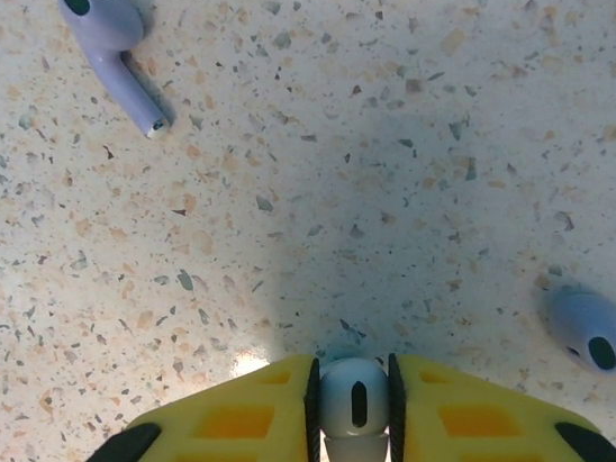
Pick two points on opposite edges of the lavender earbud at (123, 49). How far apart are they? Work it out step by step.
Actual span ≈ 1.2 cm
Edge pixels: (92, 67), (140, 40)
Apparent span = √((140 - 92)² + (67 - 40)²) = 55 px
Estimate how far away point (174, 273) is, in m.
0.10
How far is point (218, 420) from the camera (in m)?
0.07
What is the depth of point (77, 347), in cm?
10.8
